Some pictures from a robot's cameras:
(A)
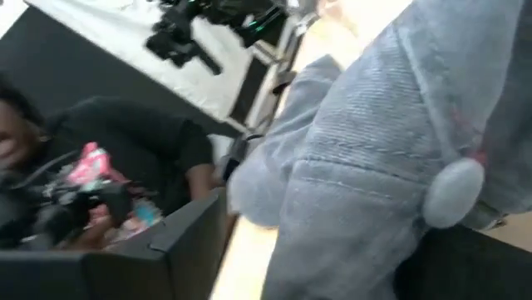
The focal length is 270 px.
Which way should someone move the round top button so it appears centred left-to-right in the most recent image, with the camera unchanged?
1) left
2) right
1)
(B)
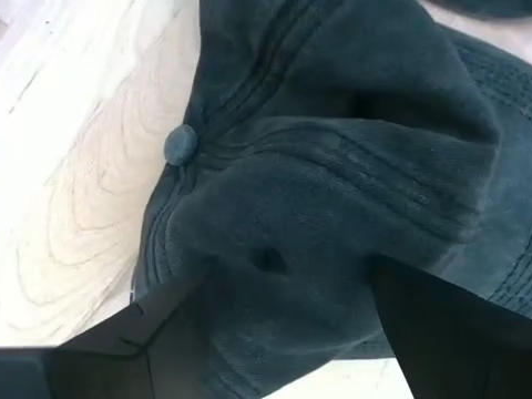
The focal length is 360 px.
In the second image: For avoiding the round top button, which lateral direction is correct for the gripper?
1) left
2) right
2)
